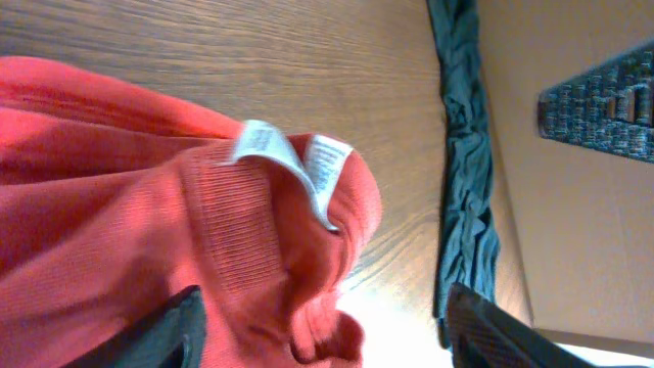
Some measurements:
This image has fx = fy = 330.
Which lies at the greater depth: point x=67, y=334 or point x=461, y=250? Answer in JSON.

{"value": "point x=461, y=250"}

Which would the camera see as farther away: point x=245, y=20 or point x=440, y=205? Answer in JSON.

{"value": "point x=440, y=205"}

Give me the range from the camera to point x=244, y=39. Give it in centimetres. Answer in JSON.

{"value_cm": 21.8}

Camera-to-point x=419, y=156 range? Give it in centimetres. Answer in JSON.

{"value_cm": 39.8}

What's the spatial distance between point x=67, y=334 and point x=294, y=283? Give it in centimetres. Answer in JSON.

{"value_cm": 7.0}

